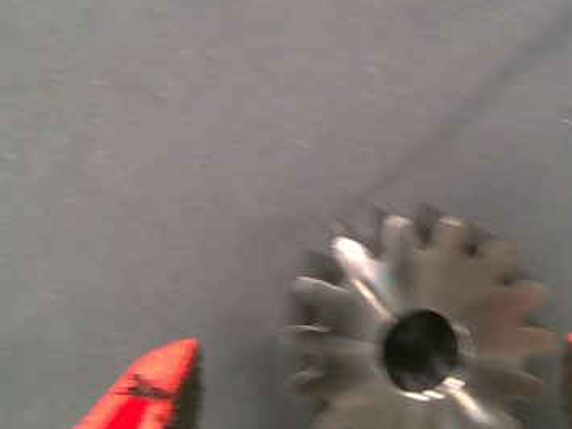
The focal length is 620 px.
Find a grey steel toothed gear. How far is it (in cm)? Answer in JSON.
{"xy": [417, 340], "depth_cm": 9.7}
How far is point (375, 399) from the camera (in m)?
0.095
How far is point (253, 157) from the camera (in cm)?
13.2
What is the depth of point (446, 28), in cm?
13.7
